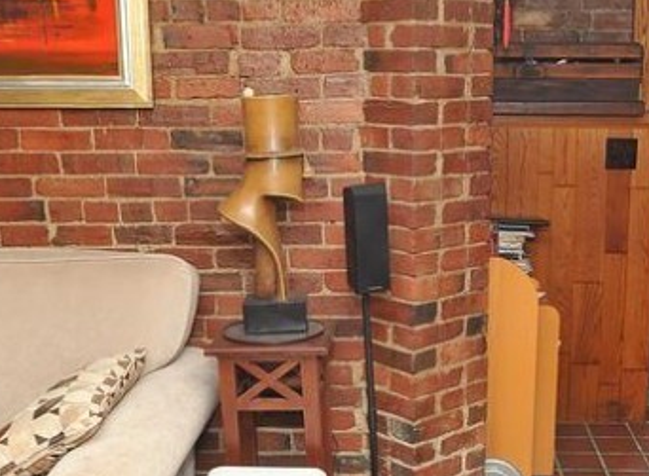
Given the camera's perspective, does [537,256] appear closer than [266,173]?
No

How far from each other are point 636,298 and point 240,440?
176 centimetres

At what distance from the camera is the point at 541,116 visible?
3.47 m

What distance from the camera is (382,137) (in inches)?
101

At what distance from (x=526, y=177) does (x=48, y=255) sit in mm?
1733

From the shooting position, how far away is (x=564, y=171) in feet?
11.2

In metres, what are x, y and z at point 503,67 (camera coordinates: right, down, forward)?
(0.66, -0.63, 3.49)

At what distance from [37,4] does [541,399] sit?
195 centimetres

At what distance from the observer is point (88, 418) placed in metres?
2.02

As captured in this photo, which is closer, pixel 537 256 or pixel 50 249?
pixel 50 249

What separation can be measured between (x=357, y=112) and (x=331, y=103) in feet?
0.26

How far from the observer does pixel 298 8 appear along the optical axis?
2592mm

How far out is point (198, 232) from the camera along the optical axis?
2748 mm

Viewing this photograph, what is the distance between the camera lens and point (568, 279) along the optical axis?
11.4 ft

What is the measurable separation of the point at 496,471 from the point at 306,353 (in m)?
0.85

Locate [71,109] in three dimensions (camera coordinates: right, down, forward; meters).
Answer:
(-0.73, -0.37, 2.69)

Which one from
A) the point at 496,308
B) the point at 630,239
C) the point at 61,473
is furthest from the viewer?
the point at 630,239

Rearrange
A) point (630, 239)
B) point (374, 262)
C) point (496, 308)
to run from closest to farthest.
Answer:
point (374, 262)
point (496, 308)
point (630, 239)

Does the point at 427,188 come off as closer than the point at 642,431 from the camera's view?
Yes

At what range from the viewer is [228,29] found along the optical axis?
262 centimetres

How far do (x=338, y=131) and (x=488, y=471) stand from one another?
1.11m

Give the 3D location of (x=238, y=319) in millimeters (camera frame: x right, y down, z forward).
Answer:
(-260, 246, 2807)

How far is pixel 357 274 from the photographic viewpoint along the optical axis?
2.32 m
